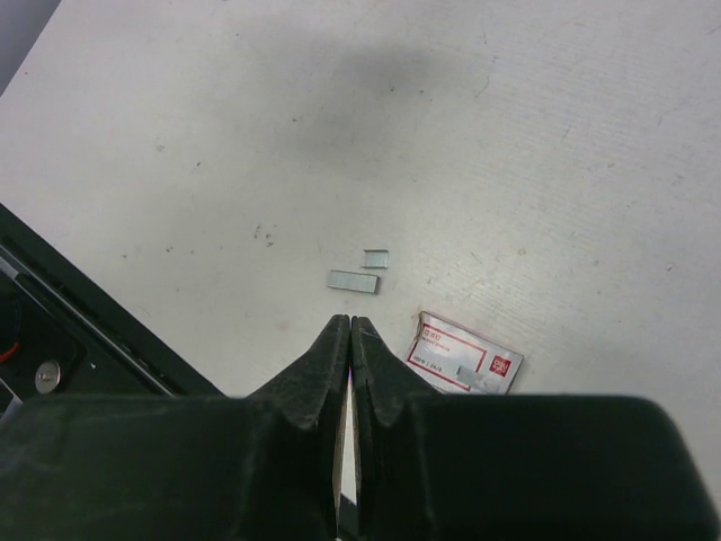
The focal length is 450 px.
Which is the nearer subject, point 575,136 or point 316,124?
point 575,136

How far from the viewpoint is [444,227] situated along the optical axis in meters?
0.30

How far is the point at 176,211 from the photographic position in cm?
39.1

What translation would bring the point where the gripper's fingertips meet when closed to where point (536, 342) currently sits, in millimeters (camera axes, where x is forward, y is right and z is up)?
(117, 110, -25)

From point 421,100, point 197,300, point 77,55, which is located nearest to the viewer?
point 421,100

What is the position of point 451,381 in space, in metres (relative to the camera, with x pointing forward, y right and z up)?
(0.267, 0.056, -0.068)

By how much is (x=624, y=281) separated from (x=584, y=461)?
267 mm

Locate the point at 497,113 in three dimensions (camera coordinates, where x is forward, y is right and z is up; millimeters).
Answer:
(310, 98, 109)

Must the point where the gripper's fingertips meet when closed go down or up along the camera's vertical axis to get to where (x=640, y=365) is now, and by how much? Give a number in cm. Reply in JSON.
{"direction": "down", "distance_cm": 3.5}

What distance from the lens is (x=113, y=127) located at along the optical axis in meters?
0.45

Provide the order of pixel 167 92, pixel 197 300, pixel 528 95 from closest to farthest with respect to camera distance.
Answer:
pixel 528 95, pixel 197 300, pixel 167 92

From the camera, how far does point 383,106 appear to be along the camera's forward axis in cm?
34.3

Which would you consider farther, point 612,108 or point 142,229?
point 142,229

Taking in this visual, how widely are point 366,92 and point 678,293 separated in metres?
0.26

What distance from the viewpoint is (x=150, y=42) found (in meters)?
0.46

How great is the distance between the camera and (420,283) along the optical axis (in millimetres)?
299

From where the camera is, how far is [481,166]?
1.000 ft

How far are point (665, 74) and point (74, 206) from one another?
1.669ft

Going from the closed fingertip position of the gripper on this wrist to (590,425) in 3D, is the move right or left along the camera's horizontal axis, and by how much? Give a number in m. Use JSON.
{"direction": "right", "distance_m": 0.020}

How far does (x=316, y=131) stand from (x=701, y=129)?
260 millimetres

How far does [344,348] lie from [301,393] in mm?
34

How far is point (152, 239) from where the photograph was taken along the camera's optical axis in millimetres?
393

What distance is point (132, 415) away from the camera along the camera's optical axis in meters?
0.03

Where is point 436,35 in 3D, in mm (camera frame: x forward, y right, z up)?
(342, 61, 182)

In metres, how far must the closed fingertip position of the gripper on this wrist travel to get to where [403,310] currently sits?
0.15

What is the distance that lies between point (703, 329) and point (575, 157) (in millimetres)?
124

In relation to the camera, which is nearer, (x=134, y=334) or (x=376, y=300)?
(x=376, y=300)
